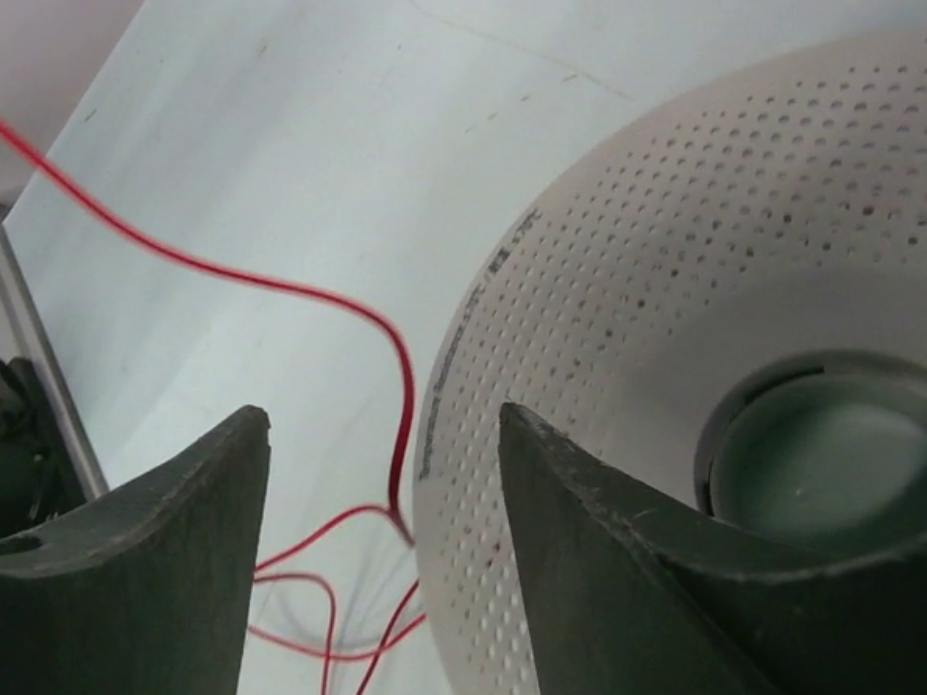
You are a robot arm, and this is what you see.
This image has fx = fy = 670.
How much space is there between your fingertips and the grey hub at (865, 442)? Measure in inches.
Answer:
3.9
